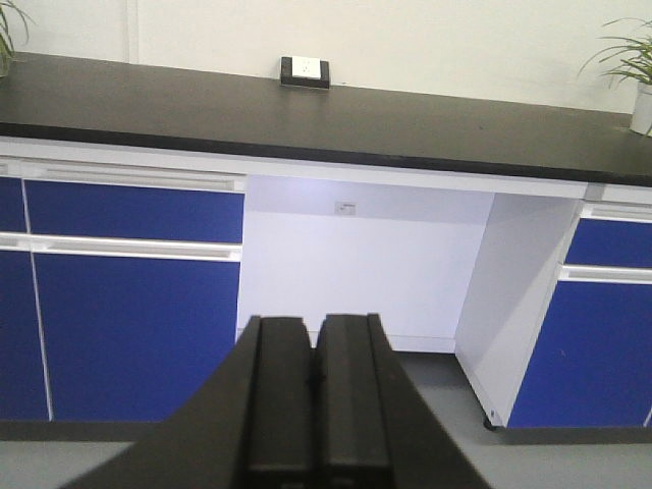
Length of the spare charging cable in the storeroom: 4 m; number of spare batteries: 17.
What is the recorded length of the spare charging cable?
The recorded length of the spare charging cable is 4 m.
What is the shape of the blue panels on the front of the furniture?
The blue panels are rectangular.
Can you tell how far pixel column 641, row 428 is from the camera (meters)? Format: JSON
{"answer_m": 1.45}
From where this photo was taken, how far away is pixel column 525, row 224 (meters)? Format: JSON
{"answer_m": 1.24}
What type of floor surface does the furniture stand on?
The furniture stands on a plain grey floor.
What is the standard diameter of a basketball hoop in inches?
A standard basketball hoop has an inner diameter of 18 inches.
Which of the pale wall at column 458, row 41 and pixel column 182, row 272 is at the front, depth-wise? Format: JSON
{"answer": "pixel column 182, row 272"}
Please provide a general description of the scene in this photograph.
A long workbench with a dark top and blue-fronted storage units stands against a pale wall, with an open space in the middle beneath it. A small outlet unit sits towards the back of the top, and parts of potted plants are visible at both sides. The dark jaws of a gripper extend into view from the bottom.
